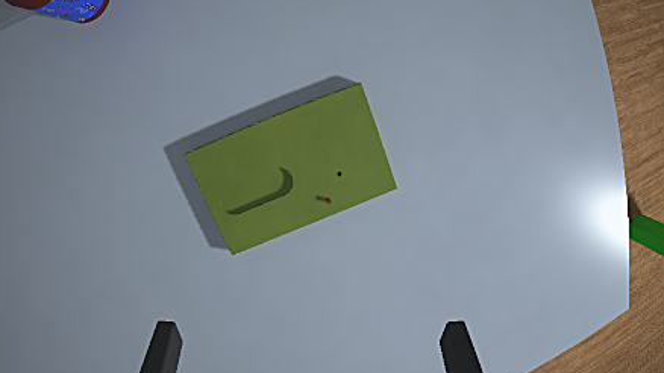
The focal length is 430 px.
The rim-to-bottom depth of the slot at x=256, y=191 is 0.5 cm.
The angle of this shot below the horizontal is 73 deg.
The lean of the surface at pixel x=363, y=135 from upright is 90 deg.
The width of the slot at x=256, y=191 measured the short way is 2.9 cm.
